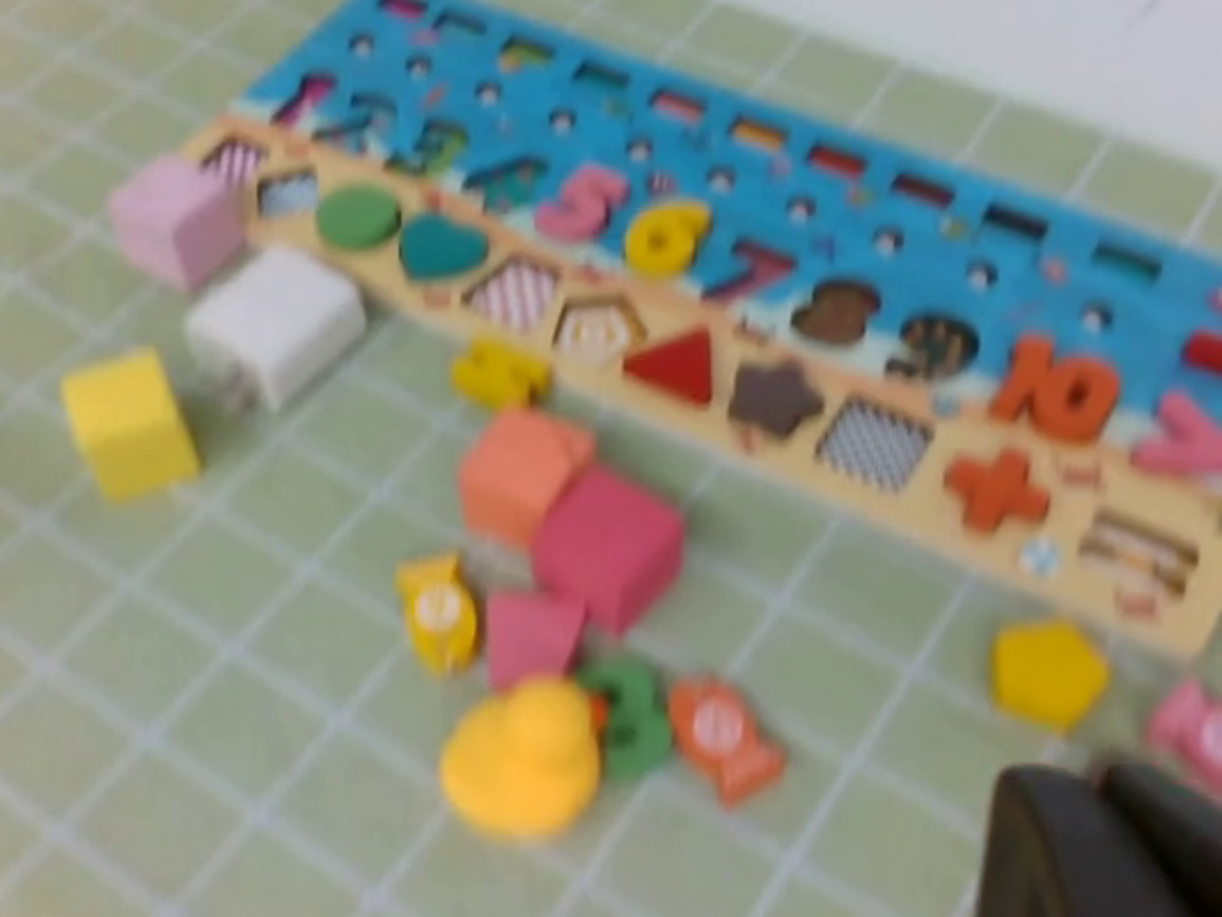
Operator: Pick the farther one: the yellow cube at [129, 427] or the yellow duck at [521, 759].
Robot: The yellow cube is the farther one.
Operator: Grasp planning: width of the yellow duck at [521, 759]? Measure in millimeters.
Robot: Maybe 49 mm.
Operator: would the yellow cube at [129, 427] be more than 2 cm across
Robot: Yep
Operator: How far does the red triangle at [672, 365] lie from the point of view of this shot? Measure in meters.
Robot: About 0.506 m from the camera.
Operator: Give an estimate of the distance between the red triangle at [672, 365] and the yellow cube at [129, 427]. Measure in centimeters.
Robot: 19.3 cm or so.
